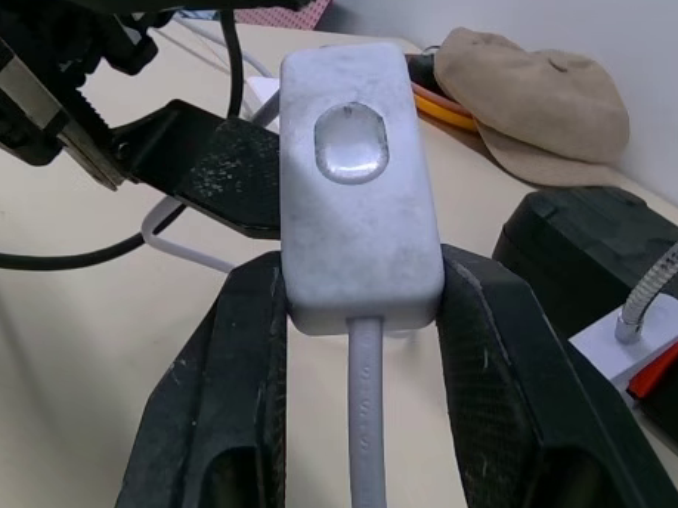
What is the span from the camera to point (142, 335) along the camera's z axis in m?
0.263

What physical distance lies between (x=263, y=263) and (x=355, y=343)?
1.9 centimetres

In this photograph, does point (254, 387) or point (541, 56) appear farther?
point (541, 56)

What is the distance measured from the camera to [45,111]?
0.135 m

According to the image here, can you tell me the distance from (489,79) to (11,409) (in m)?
0.547

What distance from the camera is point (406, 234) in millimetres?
92

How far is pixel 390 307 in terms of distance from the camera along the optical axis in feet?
0.296

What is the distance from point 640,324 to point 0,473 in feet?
0.940

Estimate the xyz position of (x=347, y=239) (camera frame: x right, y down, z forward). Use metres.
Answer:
(0.001, -0.002, 0.093)

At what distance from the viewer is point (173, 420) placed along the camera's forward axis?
0.064 meters

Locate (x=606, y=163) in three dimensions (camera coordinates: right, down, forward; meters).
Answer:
(0.307, -0.105, 0.684)

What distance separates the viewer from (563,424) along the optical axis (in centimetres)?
6.3

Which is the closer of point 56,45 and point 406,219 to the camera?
point 406,219

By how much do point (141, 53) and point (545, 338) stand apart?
137 mm

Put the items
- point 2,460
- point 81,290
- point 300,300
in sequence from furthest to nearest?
point 81,290 > point 2,460 > point 300,300

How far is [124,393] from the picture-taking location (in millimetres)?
239

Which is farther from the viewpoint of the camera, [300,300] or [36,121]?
[36,121]

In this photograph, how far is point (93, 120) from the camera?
0.145m

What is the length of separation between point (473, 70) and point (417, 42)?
0.261 meters

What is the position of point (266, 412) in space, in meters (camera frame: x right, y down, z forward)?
(-0.008, 0.017, 0.063)

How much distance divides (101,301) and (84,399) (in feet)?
0.173

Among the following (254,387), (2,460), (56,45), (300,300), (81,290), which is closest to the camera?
(254,387)

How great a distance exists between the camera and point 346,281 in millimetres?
91
